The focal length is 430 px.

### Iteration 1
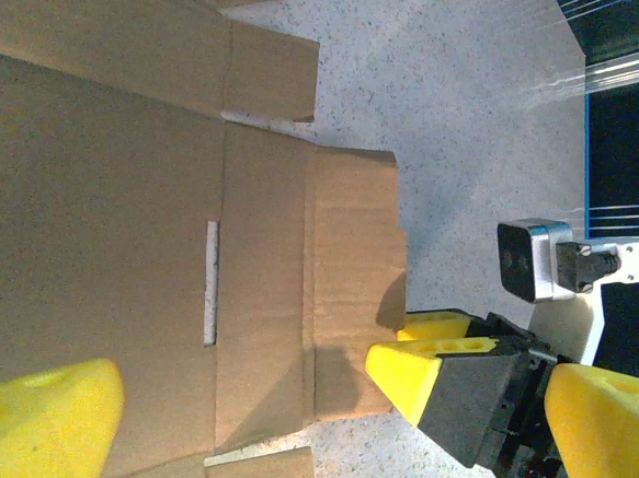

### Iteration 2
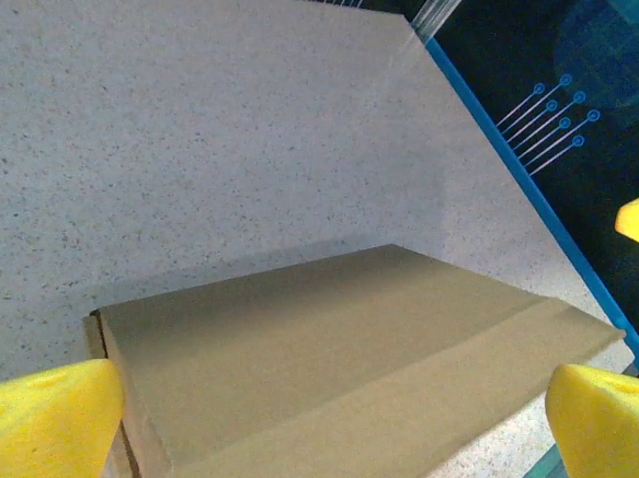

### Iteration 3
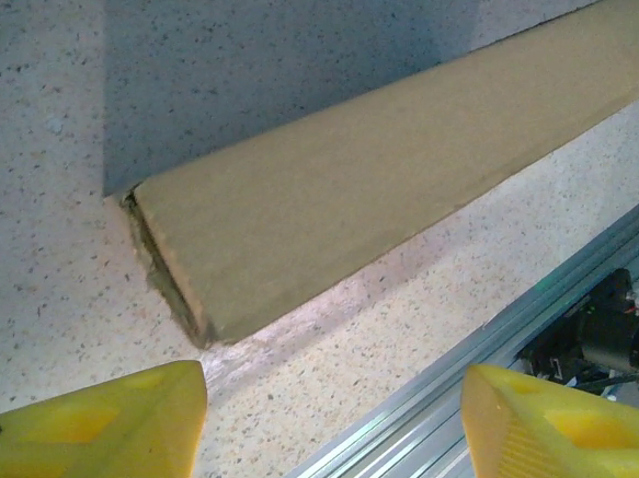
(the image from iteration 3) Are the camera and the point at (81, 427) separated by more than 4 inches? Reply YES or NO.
NO

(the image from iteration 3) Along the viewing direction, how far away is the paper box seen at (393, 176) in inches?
5.6 inches

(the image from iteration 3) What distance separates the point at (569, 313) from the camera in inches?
18.6 inches

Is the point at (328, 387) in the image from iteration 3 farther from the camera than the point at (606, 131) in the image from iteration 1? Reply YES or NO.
NO

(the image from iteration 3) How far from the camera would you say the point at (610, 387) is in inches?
18.3 inches

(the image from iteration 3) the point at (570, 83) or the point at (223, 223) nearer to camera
the point at (223, 223)

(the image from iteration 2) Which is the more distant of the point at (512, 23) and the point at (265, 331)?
the point at (512, 23)

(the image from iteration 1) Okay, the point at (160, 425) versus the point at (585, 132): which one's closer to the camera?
the point at (160, 425)

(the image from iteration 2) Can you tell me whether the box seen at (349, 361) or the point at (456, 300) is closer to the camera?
the box seen at (349, 361)

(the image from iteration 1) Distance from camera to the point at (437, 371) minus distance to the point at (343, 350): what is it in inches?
-1.9 inches

